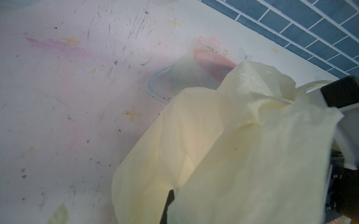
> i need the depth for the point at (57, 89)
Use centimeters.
That's 16.1 cm.
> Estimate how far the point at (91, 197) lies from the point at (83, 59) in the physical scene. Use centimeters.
Best guess: 17.3 cm.
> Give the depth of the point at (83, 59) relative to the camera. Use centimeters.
It's roughly 18.2 cm from the lens.
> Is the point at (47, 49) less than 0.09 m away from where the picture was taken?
no
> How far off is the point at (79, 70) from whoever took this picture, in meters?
Approximately 0.176 m.
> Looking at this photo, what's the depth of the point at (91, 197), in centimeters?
Close to 14.2 cm.
